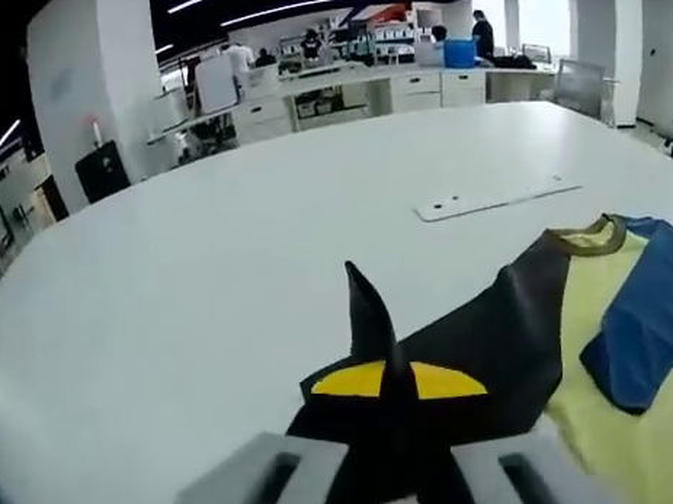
[request] How far into the scene is the surface at column 569, row 39, counting from the camera? Roughly is fine.
[reply] 2972 mm
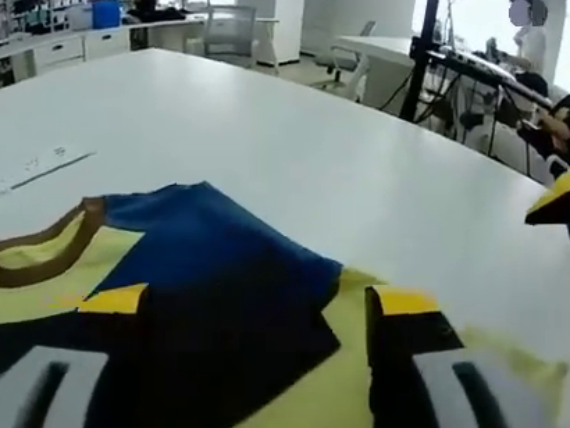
[request] How far into the scene is the surface at column 61, row 288, counting from the camera? Roughly is fine.
[reply] 158 mm
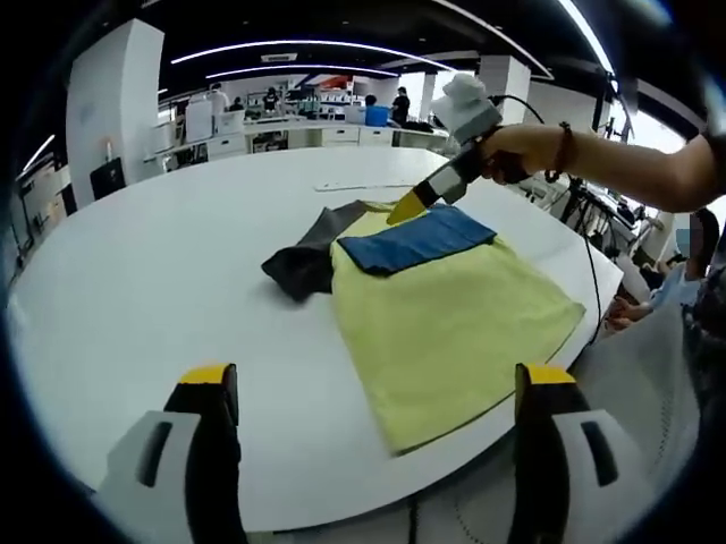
[request] How far into the scene is the surface at column 531, row 271, counting from the camera? Roughly is fine.
[reply] 367 mm
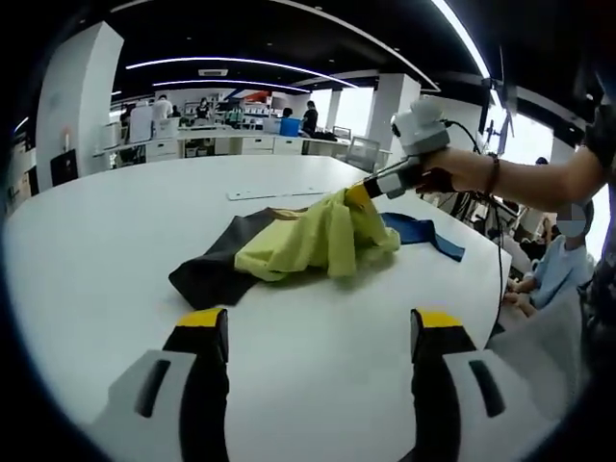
[request] How far into the scene is the surface at column 238, row 189, counting from the camera? Roughly is fine.
[reply] 559 mm
